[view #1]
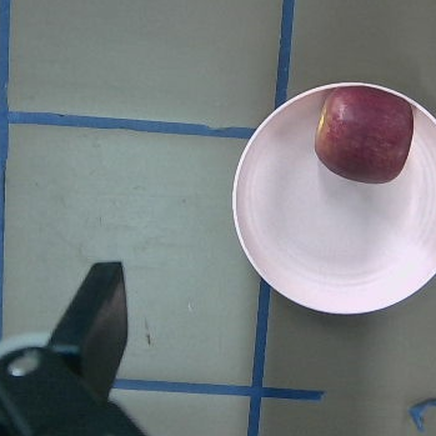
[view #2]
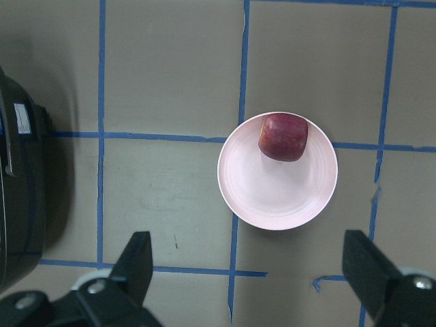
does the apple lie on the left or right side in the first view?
Right.
